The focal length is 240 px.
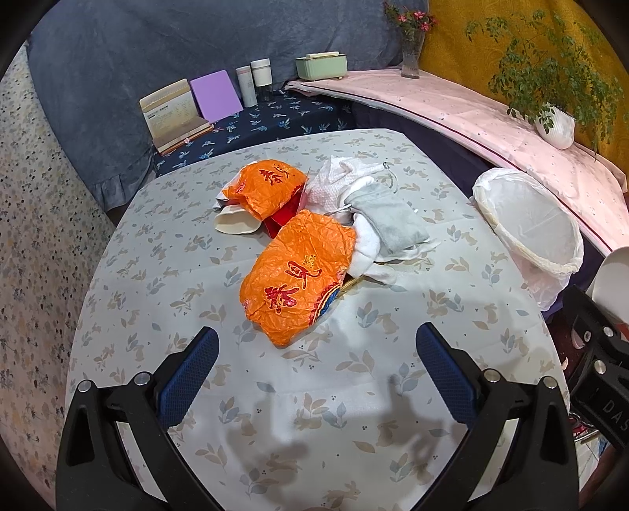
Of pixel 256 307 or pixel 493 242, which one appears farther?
pixel 493 242

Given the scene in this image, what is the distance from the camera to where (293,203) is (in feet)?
1.007

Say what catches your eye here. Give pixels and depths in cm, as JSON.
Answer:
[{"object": "small cup", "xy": [236, 224], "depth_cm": 30.8}, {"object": "flowered tablecloth", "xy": [157, 252], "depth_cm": 32.4}]

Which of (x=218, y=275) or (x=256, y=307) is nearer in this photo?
(x=256, y=307)

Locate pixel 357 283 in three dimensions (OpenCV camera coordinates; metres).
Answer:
(0.046, 0.030, 0.258)

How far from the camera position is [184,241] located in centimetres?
33.0

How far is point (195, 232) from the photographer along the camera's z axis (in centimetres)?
33.9

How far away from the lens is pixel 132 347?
0.731 ft

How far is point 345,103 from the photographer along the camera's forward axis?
0.771 metres

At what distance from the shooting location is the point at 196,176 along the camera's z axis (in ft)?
1.516

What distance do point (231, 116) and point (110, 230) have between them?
626 millimetres

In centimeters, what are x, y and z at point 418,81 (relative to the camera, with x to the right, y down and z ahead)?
(46.8, -79.0, 81.6)

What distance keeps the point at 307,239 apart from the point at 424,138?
651mm

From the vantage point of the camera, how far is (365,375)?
0.639 ft

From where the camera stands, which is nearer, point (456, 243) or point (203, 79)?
point (456, 243)

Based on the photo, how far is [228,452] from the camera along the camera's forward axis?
153 millimetres

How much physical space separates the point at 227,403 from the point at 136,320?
0.573 feet

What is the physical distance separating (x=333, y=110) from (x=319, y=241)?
72.9 centimetres
